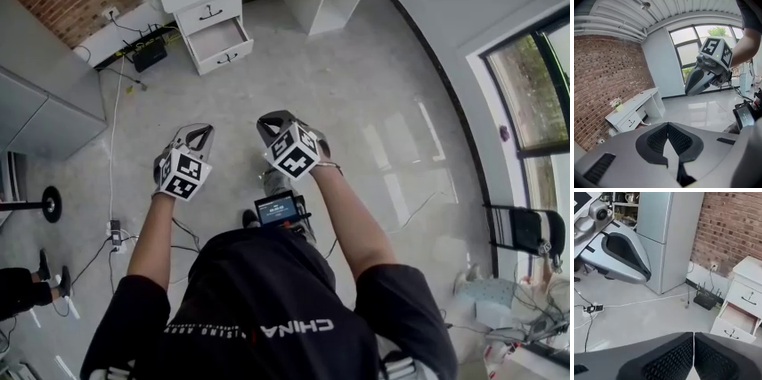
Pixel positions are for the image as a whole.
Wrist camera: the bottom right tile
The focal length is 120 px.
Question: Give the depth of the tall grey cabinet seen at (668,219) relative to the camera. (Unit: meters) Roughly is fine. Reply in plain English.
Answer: From the lens, the tall grey cabinet seen at (668,219) is about 1.04m away.

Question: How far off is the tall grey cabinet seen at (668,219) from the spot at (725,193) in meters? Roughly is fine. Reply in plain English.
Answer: As the crow flies, the spot at (725,193) to the tall grey cabinet seen at (668,219) is 0.76m.

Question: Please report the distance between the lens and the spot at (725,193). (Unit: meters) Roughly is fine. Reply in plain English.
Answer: The camera sees the spot at (725,193) at a depth of 1.01m.

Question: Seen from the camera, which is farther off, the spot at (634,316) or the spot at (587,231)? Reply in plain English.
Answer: Of the pair the spot at (634,316) and the spot at (587,231), the one farther out is the spot at (634,316).

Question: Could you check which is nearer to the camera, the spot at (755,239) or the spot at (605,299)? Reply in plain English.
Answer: Comparing the spot at (755,239) and the spot at (605,299), the smaller distance from the camera belongs to the spot at (755,239).

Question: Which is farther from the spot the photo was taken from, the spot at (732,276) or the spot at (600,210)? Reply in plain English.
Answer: From the camera's viewpoint, the farther of the spot at (732,276) and the spot at (600,210) is the spot at (732,276).

